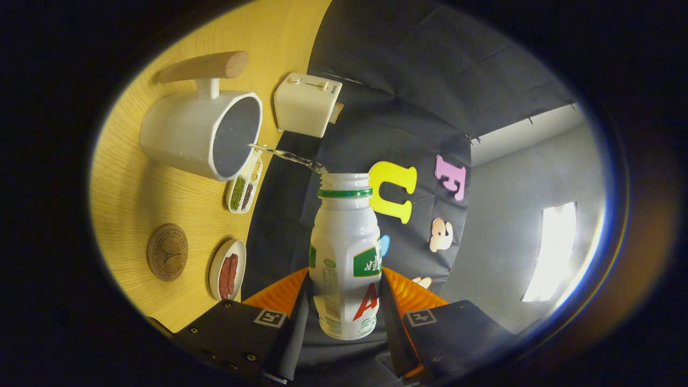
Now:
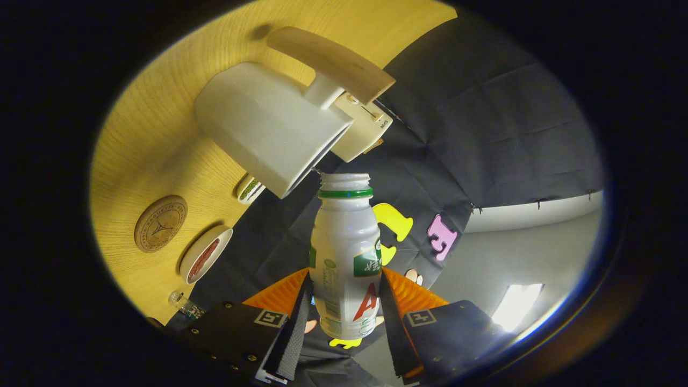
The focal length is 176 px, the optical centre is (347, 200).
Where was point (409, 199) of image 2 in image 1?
[402, 150]
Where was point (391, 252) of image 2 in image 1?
[407, 207]
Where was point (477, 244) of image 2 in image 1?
[491, 173]
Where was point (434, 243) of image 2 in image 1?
[446, 184]
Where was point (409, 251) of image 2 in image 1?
[425, 200]
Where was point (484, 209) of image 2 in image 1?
[481, 138]
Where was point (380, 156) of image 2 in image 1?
[356, 121]
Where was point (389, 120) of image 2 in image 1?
[338, 85]
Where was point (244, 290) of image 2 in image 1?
hidden
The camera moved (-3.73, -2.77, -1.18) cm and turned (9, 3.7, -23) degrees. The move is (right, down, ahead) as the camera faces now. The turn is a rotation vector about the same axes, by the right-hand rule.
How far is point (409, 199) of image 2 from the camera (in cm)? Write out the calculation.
In image 1: (402, 150)
Lens distortion: too large to triangulate
Depth ≈ 87.6 cm
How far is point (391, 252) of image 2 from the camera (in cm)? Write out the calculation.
In image 1: (407, 207)
Lens distortion: too large to triangulate
Depth ≈ 82.2 cm
